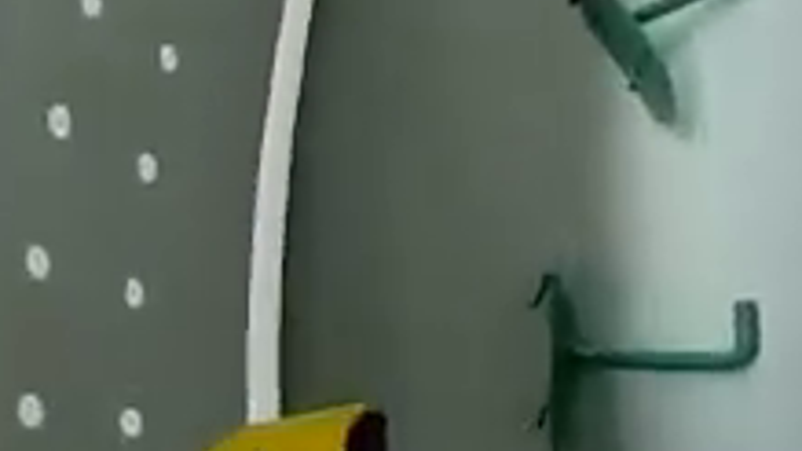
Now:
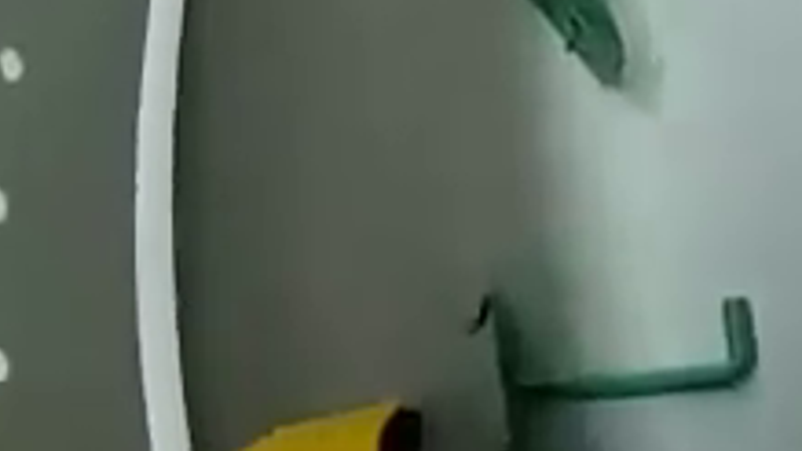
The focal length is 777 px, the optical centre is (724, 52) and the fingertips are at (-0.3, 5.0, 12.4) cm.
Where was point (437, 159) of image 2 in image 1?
[516, 166]
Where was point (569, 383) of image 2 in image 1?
[605, 354]
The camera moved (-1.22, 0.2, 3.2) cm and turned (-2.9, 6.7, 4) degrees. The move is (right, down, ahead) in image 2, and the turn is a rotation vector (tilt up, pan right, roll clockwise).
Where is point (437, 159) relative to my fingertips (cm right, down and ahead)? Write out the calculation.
In image 1: (516, 166)
Lens distortion: too large to triangulate
Depth by eye ≈ 13.6 cm
Right of the camera ≈ -5.3 cm
Down from the camera ≈ 2.0 cm
From the fingertips = (right, down, depth) − fingertips = (-5.3, 2.0, 13.6) − (-0.3, 5.0, 12.4) = (-5.0, -3.0, 1.2) cm
Would the fingertips close on that exact spot? no
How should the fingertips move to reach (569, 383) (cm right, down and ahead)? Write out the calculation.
In image 1: (605, 354)
Lens distortion: large, but it has little effect on this depth
Corrected for the turn = (605, 354) rotated by (2.9, -6.7, -4) degrees = (533, 327)
Shift in y = 327 − 383 = -56 px
Pixels from centre = 327 − 52 = 275 px
Depth = (focal length × move down − pixels from centre × move ahead) ÷ shift = (777 × 0.2 − 275 × 3.2) ÷ (-56) = (155.4 − 880) ÷ (-56) = -724.6 ÷ (-56) = 12.9 cm
Right of the camera ≈ -2.8 cm
Down from the camera ≈ 6.0 cm
From the fingertips = (right, down, depth) − fingertips = (-2.8, 6.0, 12.9) − (-0.3, 5.0, 12.4) = (-2.5, 1.0, 0.5) cm
Would the fingertips close on that exact spot? maybe
